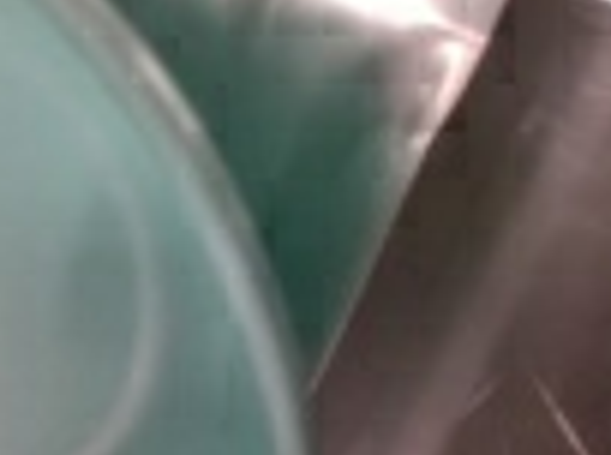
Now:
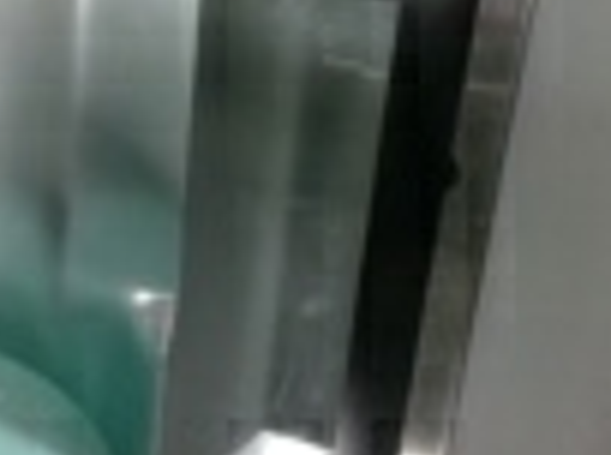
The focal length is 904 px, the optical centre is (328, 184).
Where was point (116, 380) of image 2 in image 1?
[313, 174]
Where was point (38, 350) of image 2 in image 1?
[198, 71]
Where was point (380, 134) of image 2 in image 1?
out of view
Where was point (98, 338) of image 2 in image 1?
[309, 82]
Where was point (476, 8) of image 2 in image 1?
out of view
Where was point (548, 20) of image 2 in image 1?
out of view
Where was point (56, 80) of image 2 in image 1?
out of view
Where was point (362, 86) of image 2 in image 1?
out of view
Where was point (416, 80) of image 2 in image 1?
out of view
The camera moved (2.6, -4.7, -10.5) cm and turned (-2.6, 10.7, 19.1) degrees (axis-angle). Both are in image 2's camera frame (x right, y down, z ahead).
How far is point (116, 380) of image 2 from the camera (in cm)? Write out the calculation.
Same point in image 1: (313, 174)
Lens distortion: small
With the camera's turn undone = (313, 174) rotated by (2.6, -10.7, -19.1) degrees = (135, 167)
Shift in y = 167 - 380 = -213 px
Pixels from centre = 167 - 184 = -17 px
Depth = (focal length * move down - pixels from centre * move ahead) / shift = (904 * (-4.7) - (-17) * (-10.5)) / (-213) = (-4248.8 - 178.5) / (-213) = -4427.3 / (-213) = 20.8 cm
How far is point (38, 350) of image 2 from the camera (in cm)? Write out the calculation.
Same point in image 1: (198, 71)
Lens distortion: small
With the camera's turn undone = (198, 71) rotated by (2.6, -10.7, -19.1) degrees = (-19, 104)
Shift in y = 104 - 350 = -246 px
Pixels from centre = 104 - 184 = -80 px
Depth = (focal length * move down - pixels from centre * move ahead) / shift = (904 * (-4.7) - (-80) * (-10.5)) / (-246) = (-4248.8 - 840) / (-246) = -5088.8 / (-246) = 20.7 cm
